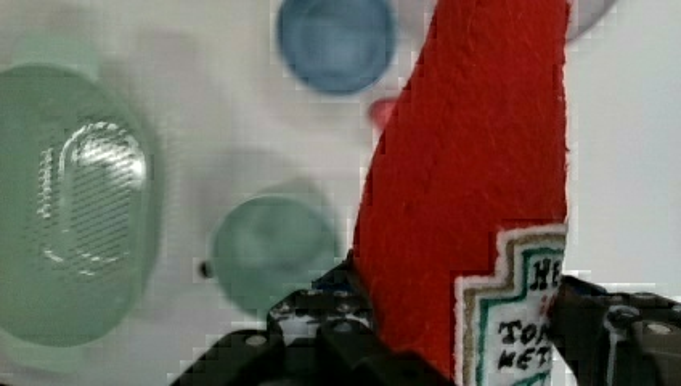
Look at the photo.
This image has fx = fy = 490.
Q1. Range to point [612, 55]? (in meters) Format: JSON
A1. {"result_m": 0.499}

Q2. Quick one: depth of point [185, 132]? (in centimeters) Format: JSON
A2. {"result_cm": 48.4}

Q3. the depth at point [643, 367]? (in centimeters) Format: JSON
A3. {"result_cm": 9.4}

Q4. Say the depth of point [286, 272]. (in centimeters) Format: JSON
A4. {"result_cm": 46.7}

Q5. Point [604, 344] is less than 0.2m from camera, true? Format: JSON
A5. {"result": true}

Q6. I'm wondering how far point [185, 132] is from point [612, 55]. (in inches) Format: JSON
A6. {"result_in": 17.0}

